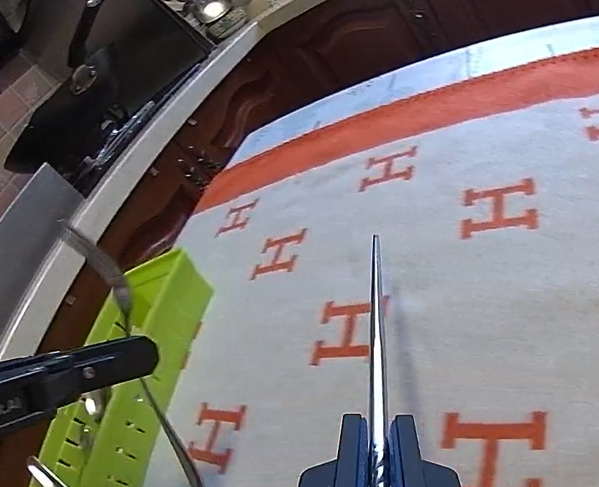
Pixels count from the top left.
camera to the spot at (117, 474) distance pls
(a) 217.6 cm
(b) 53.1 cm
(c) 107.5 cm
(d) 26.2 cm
d
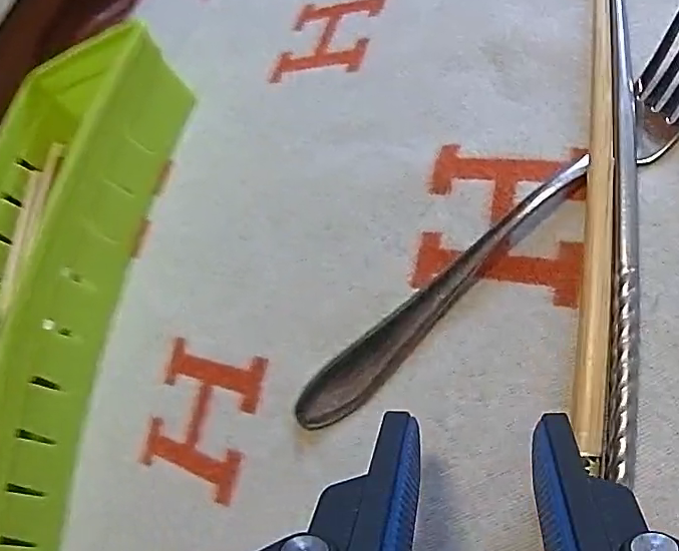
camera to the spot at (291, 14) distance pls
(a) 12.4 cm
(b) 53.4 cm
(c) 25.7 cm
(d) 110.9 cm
c
